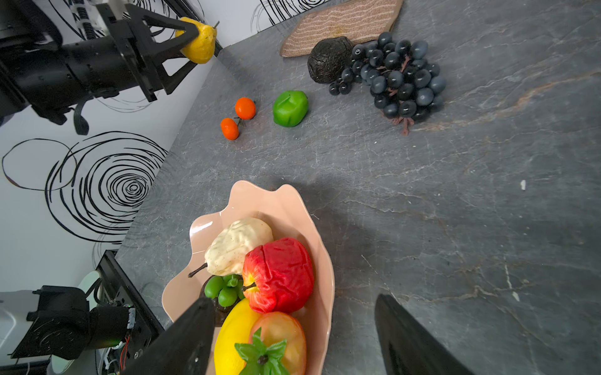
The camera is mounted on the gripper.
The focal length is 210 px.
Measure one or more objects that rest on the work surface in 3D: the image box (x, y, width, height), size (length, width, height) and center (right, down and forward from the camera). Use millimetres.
1. black grape bunch: [329, 32, 118, 103], [153, 83, 50], [111, -135, 282] mm

